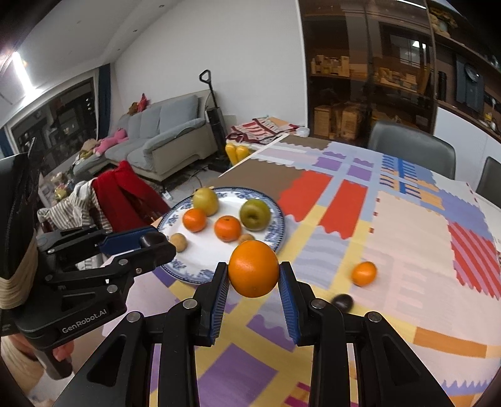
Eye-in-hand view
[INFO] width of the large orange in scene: 31 mm
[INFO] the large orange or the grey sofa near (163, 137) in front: the large orange
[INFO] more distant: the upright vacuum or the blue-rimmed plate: the upright vacuum
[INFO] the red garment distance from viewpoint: 457 mm
